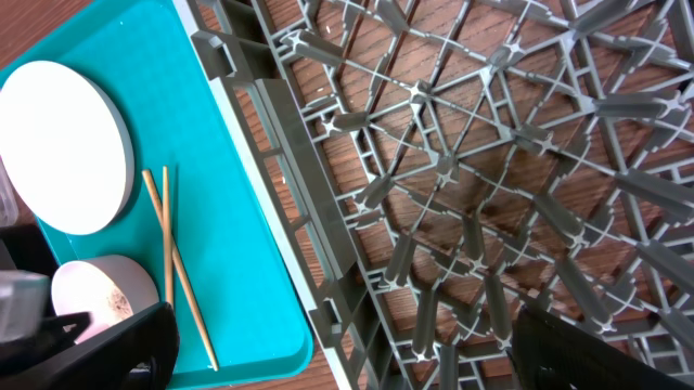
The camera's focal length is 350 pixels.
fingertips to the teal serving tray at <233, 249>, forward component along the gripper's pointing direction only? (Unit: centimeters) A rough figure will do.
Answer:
23 centimeters
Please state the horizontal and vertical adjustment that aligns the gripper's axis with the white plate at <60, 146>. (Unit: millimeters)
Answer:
325 millimeters left / 45 millimeters down
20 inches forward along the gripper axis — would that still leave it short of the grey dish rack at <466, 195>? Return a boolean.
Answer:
false
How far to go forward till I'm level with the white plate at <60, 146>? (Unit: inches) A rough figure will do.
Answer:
12 inches
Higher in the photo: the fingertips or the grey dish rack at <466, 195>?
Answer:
the grey dish rack at <466, 195>
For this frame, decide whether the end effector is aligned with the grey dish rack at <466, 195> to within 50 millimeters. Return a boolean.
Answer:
false
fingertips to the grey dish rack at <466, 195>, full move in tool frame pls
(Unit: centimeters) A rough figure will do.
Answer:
10 centimeters right / 5 centimeters down / 18 centimeters forward
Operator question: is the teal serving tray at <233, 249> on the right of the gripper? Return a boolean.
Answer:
false
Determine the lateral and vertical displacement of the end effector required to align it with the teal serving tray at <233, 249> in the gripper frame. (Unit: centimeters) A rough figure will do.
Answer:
11 centimeters left / 13 centimeters down
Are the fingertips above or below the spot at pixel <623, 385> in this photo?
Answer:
above
